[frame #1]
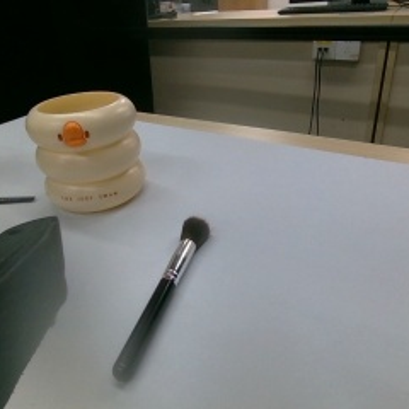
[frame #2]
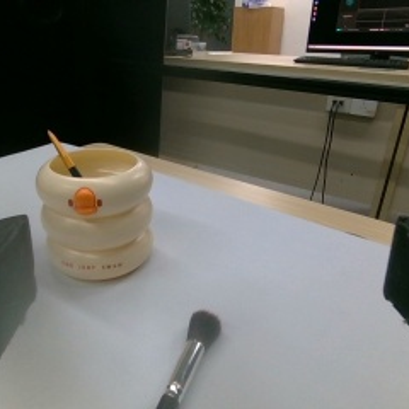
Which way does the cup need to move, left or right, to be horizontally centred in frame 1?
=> right
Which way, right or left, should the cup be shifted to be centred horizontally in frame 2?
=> right
